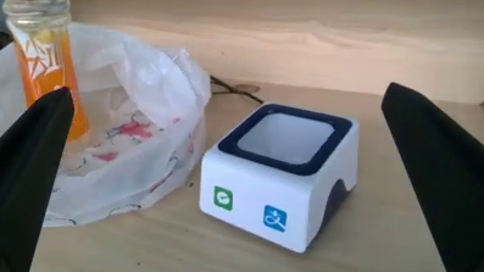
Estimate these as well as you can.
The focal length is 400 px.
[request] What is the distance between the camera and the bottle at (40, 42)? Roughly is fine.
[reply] Maybe 41 centimetres.
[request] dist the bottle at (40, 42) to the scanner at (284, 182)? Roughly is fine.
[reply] Best guess: 29 centimetres.
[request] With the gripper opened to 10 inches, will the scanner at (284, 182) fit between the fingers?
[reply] Yes
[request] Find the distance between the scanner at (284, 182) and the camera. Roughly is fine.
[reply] About 28 centimetres from the camera.
